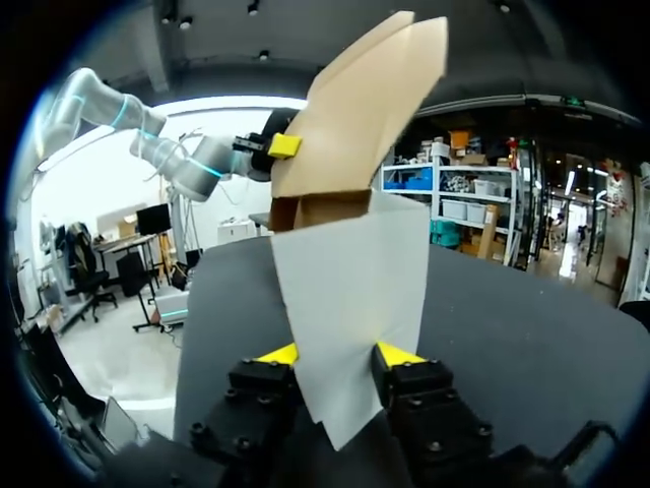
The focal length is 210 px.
> I'd like to know the distance between the box @ (355, 103) and the point at (188, 110). Use a full sentence.
The distance from the box @ (355, 103) to the point at (188, 110) is 336.7 cm.
> How far is the point at (158, 273) from the point at (477, 145)? Use a full sentence.
The Euclidean distance from the point at (158, 273) to the point at (477, 145) measures 441.2 cm.
> How much distance separates the camera from the box @ (355, 103)? Use a full sentence.
The image puts the box @ (355, 103) at a depth of 11.6 cm.
> Find the distance between the point at (158, 273) and the camera. Use a full sentence.
The estimated depth of the point at (158, 273) from the camera is 209.7 cm.
> At what distance from the camera does the point at (477, 145) appear? Use a full sentence.
Looking through the camera, the point at (477, 145) is about 190.3 cm away.
> Which lies at a shorter distance from the camera: the point at (455, 334) or the point at (416, 180)? Use a full sentence.
Of the two, the point at (455, 334) and the point at (416, 180), the one nearest the camera is the point at (455, 334).
